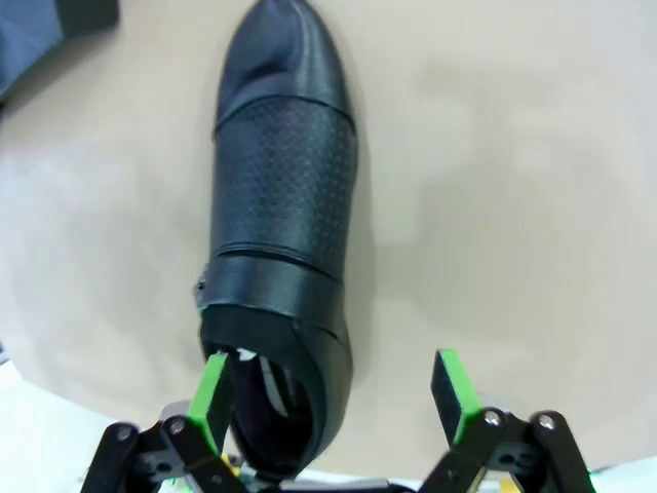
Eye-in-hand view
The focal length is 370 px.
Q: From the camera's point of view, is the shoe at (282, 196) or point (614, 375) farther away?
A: point (614, 375)
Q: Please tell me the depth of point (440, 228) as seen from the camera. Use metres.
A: 0.213
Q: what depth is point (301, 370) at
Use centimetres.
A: 15.5
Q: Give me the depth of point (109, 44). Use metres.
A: 0.225
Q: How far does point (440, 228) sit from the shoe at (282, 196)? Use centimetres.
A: 10.0
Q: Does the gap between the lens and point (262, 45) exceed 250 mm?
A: no
